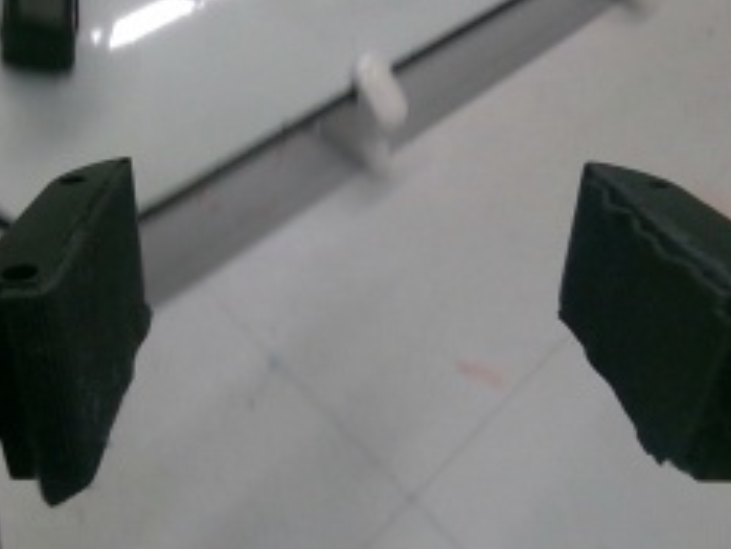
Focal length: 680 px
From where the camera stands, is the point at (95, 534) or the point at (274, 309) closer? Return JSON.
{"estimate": "point at (95, 534)"}
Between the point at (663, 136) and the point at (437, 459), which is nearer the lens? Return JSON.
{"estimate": "point at (437, 459)"}
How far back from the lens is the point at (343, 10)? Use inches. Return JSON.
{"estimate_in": 8.0}
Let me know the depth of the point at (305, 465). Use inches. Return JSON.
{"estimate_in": 6.6}
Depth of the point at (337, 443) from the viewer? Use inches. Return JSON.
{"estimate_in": 6.8}
